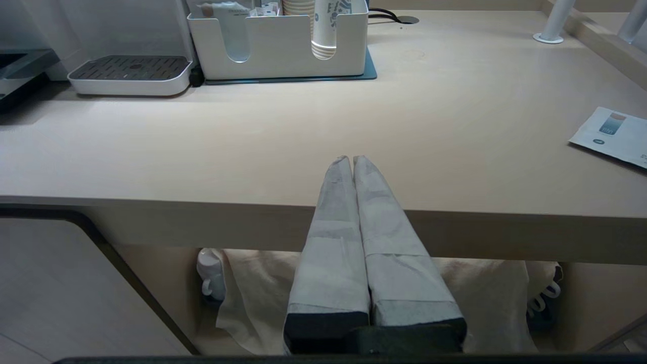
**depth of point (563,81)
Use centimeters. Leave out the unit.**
55.4

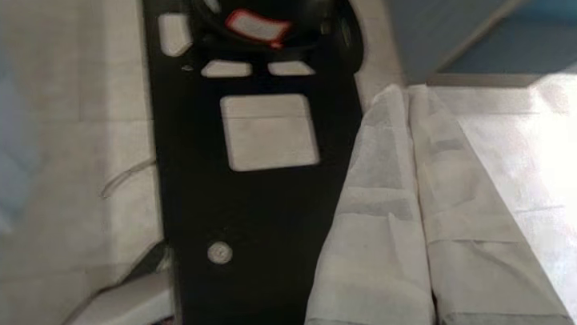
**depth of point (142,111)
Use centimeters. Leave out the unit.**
129.3

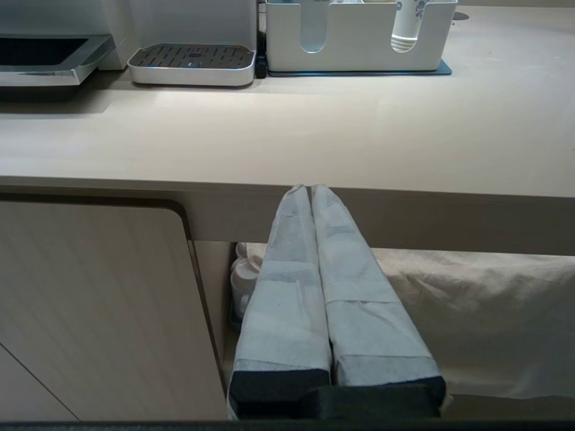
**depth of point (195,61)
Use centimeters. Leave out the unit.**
59.0

